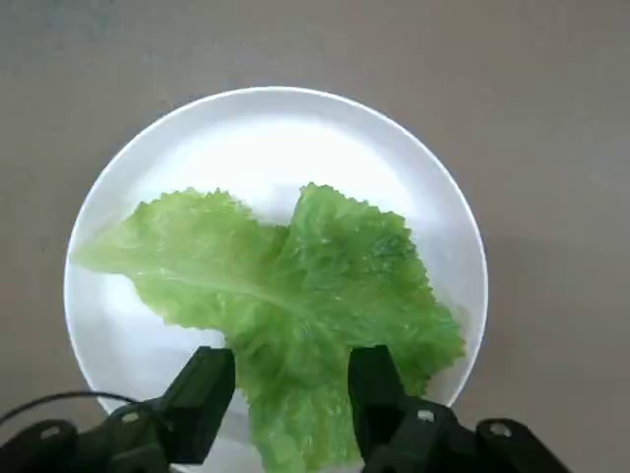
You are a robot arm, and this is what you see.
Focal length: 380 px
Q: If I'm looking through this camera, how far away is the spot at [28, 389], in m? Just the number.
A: 0.189
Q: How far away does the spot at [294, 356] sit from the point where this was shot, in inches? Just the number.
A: 6.7
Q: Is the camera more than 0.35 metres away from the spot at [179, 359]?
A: no
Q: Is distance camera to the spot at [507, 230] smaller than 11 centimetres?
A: no
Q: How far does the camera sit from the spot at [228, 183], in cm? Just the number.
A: 17.0
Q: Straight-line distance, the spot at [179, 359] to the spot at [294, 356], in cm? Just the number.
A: 5.6
